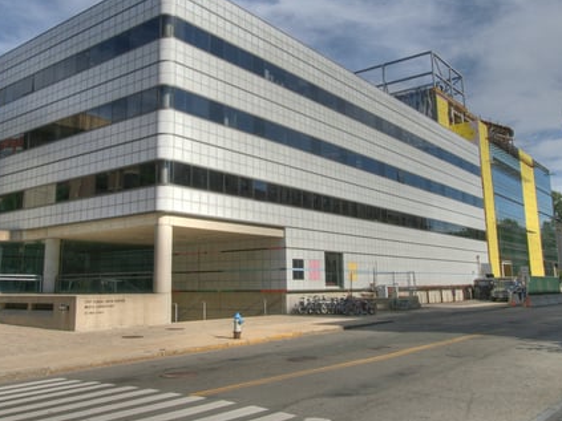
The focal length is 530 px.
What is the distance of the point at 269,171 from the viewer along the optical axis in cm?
3326

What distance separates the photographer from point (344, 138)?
40.9m

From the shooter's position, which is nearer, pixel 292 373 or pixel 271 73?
pixel 292 373

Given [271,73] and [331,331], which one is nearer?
[331,331]

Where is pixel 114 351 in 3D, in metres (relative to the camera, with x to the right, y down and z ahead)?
(-4.90, 4.13, 15.74)

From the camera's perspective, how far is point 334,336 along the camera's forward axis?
20650mm

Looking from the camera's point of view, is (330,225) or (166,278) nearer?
(166,278)

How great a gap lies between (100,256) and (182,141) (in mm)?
15612

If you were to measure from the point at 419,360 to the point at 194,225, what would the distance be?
17.8 meters

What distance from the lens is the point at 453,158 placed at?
5982cm

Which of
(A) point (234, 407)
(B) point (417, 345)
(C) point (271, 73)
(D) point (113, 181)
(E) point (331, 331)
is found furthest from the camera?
(C) point (271, 73)

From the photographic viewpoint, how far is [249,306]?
1361 inches

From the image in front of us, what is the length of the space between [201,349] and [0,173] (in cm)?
2778

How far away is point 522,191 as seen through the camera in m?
79.4

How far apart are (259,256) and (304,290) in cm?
364

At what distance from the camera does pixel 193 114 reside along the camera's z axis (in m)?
28.7

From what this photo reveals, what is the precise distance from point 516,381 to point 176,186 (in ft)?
65.8

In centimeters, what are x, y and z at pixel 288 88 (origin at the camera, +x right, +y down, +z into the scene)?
(54, -832, 3584)

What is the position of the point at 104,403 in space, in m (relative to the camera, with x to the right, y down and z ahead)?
(-2.94, 3.19, 8.93)

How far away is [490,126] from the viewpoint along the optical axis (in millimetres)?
73153

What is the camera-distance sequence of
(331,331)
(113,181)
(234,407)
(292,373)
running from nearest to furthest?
1. (234,407)
2. (292,373)
3. (331,331)
4. (113,181)

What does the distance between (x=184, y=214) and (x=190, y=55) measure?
8926 millimetres

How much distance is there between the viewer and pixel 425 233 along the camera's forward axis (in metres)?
51.5
